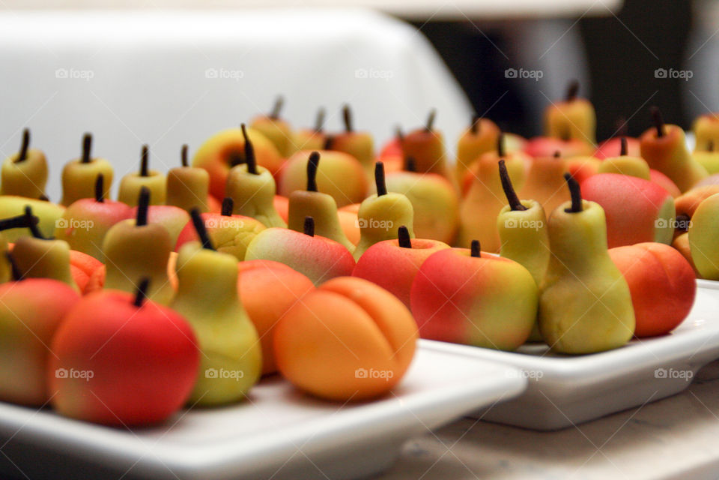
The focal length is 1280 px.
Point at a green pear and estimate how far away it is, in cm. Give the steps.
Location: (216, 321)
Edge pixels: (193, 210), (234, 400)
Size in the image = √((234 - 193)² + (400 - 210)²) = 194 px
Actual size ≈ 4.4 cm
Depth = focal length · actual size / size in the image = 1280 · 4.4 / 194 = 29.0 cm
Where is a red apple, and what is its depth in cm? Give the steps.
Location: (122, 361)
Edge pixels: (49, 367), (198, 355)
Size in the image = √((198 - 49)² + (367 - 355)²) = 149 px
Actual size ≈ 3.1 cm
Depth = focal length · actual size / size in the image = 1280 · 3.1 / 149 = 26.6 cm
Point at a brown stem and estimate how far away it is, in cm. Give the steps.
Location: (509, 188)
Edge pixels: (499, 160), (517, 209)
Size in the image = √((517 - 499)² + (209 - 160)²) = 52 px
Actual size ≈ 1.4 cm
Depth = focal length · actual size / size in the image = 1280 · 1.4 / 52 = 34.5 cm
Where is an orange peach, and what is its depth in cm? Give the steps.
Location: (346, 341)
Edge pixels: (275, 352), (416, 331)
Size in the image = √((416 - 275)² + (352 - 331)²) = 143 px
Actual size ≈ 3.2 cm
Depth = focal length · actual size / size in the image = 1280 · 3.2 / 143 = 28.6 cm
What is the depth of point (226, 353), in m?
0.286
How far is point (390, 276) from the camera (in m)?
0.347
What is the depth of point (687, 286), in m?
0.344
